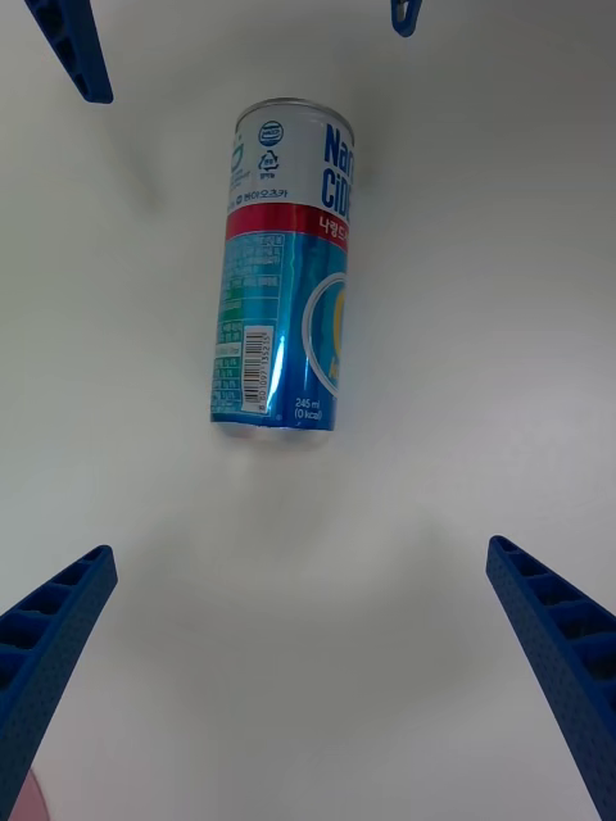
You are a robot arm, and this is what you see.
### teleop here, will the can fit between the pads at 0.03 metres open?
no

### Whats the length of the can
It comes to about 0.126 metres.

